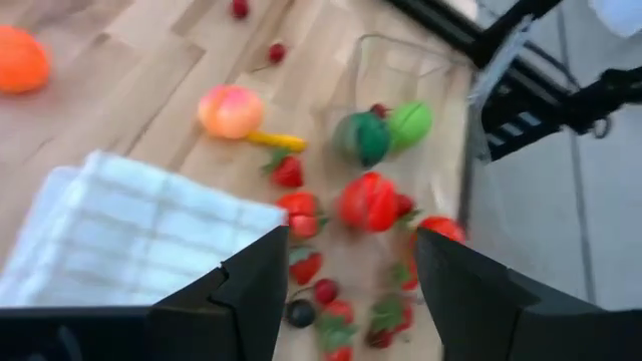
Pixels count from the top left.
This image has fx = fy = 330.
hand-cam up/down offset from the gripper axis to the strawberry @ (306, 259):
4 inches down
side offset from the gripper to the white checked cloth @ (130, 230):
6 inches left
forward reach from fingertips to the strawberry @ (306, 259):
6 inches
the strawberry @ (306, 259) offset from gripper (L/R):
1 inch left
